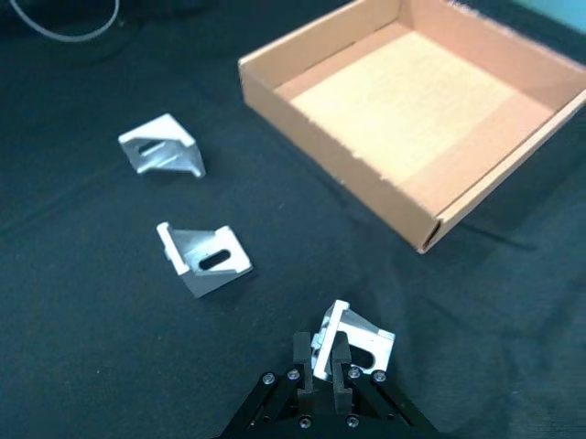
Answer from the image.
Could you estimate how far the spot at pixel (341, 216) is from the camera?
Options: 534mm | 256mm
256mm
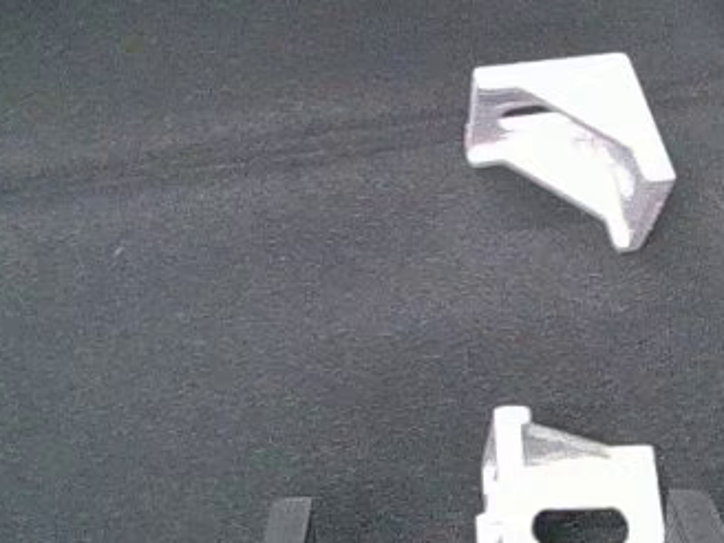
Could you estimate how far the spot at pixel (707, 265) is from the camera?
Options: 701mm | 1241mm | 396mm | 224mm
224mm
